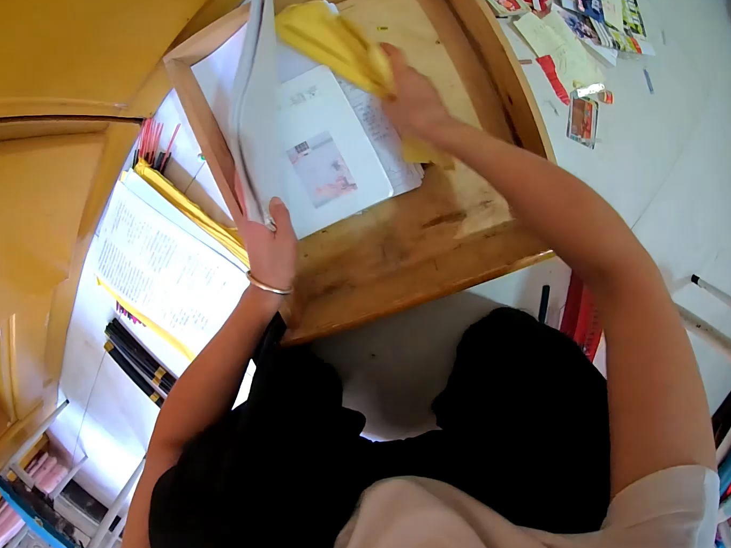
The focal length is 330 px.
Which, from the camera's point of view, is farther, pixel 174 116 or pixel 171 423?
pixel 174 116

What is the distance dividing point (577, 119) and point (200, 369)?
2.083ft

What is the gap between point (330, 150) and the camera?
1.313ft

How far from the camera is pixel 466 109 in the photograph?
409 mm

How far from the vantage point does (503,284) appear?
1.696 feet

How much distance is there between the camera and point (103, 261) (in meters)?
0.468

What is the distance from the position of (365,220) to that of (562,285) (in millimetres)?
362

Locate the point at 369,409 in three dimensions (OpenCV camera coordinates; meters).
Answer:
(0.013, 0.270, 0.623)

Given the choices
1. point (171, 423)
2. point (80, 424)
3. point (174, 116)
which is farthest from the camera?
point (80, 424)

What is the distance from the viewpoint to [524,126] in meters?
0.363

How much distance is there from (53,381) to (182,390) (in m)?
0.792

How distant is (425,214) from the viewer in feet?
1.521

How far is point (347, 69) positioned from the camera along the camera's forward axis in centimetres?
36.3

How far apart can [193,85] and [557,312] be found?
2.208 feet

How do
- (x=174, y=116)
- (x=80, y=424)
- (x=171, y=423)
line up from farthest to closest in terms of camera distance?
(x=80, y=424) → (x=174, y=116) → (x=171, y=423)

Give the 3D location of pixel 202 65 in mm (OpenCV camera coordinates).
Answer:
(-219, -304, 357)

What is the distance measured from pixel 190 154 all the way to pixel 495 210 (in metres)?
0.479

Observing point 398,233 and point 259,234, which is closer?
point 259,234

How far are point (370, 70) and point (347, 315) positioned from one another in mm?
316

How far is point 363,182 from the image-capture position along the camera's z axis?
0.413 m

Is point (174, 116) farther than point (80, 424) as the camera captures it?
No

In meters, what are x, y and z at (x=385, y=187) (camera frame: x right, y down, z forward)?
(0.028, -0.112, 0.416)

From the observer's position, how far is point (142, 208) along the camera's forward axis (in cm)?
43.4
